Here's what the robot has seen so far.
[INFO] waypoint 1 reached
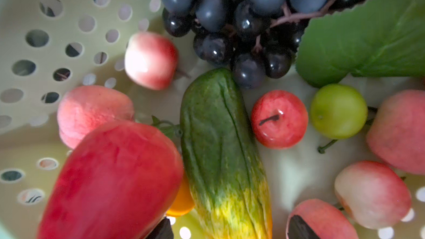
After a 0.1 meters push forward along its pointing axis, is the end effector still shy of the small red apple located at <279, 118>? No.
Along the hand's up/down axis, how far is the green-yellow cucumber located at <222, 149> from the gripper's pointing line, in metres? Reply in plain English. Relative to where the jaws point in the wrist view, the green-yellow cucumber located at <222, 149> is 0.018 meters up.
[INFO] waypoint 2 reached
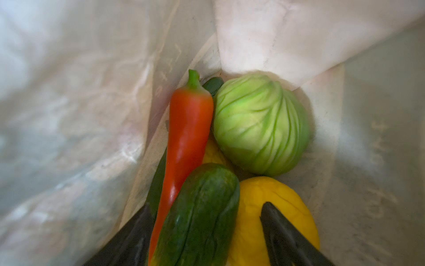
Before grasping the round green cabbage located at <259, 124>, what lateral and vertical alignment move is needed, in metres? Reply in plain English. Pointing the fingers straight at the round green cabbage located at <259, 124> calls for a shift of 0.044 meters to the right and 0.036 meters up.
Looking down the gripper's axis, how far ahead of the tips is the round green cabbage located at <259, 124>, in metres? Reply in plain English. The along-axis distance from the fingertips to the round green cabbage located at <259, 124> works out to 0.044 meters.
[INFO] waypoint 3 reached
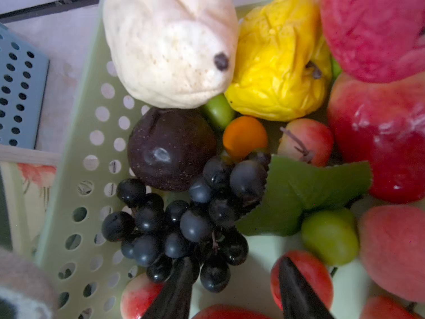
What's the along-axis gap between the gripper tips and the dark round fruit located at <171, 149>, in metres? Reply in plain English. The dark round fruit located at <171, 149> lies ahead of the gripper tips, along the gripper axis, by 0.041 meters.
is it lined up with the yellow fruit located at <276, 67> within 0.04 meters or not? No.
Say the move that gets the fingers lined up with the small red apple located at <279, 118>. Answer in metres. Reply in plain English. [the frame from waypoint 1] Lining up the fingers on the small red apple located at <279, 118> means moving them 0.036 meters to the right and 0.033 meters up.
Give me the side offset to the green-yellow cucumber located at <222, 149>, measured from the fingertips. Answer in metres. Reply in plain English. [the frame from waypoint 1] Relative to the jaws, the side-to-side position of the green-yellow cucumber located at <222, 149> is 0.004 meters to the left.
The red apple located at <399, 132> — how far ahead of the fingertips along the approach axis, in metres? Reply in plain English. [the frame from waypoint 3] Along where the gripper points, the separation between its tips and the red apple located at <399, 132> is 0.020 meters.
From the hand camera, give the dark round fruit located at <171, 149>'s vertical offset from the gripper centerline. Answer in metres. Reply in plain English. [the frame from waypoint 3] The gripper's vertical error to the dark round fruit located at <171, 149>, expressed in its own frame, is 0.043 meters up.
